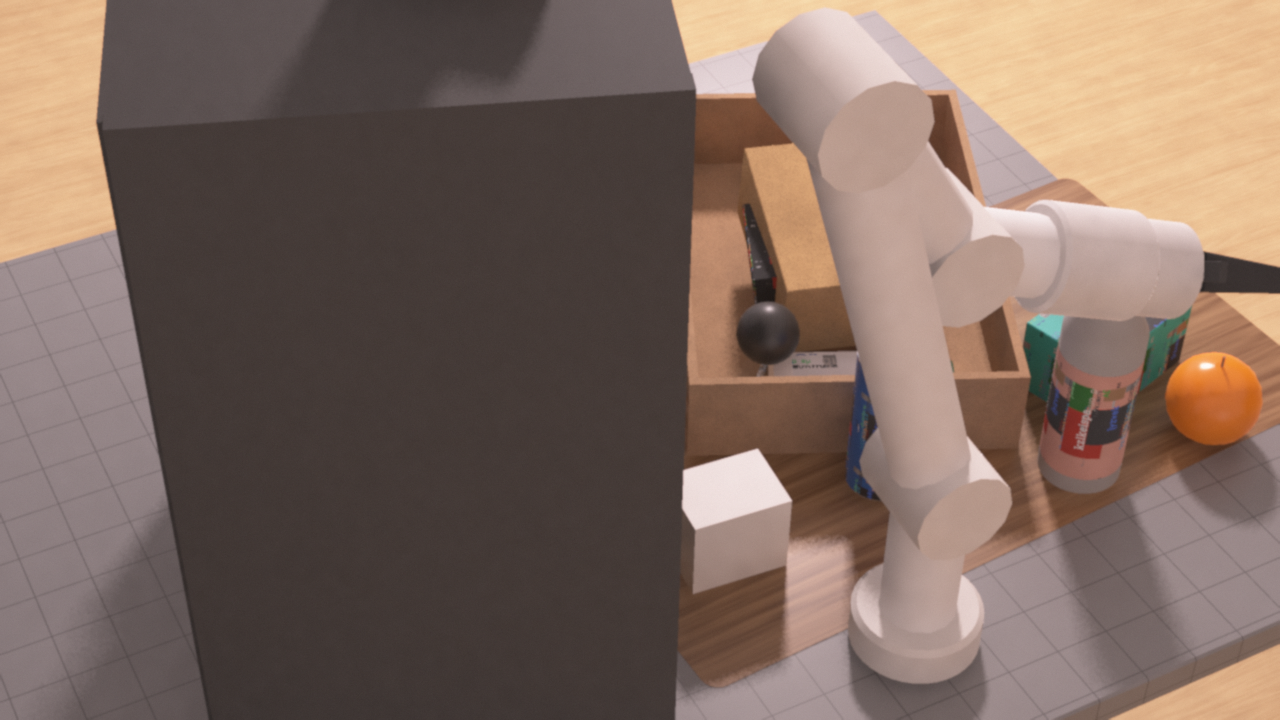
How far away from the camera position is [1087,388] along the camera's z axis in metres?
1.62

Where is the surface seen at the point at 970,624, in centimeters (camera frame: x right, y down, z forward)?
(23.1, 18.5, 154.3)

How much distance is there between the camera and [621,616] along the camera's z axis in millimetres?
1383

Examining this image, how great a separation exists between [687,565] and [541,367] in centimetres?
40.6

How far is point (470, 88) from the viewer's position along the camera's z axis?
3.674 ft

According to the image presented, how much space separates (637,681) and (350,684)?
18.5cm

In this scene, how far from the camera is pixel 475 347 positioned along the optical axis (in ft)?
4.00

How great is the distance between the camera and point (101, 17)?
10.976 feet

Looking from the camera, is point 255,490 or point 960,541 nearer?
point 255,490

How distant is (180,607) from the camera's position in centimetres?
159.4

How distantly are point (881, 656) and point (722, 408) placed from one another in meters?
0.25

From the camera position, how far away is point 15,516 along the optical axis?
166.0 cm

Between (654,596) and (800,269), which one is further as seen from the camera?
(800,269)

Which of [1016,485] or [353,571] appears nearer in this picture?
[353,571]

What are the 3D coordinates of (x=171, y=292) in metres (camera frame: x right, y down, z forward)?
(-0.247, -0.036, 1.164)

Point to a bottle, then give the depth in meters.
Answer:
(1091, 401), 1.626 meters

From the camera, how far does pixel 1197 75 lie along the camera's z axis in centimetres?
326.2

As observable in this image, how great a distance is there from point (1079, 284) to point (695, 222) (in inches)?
22.59
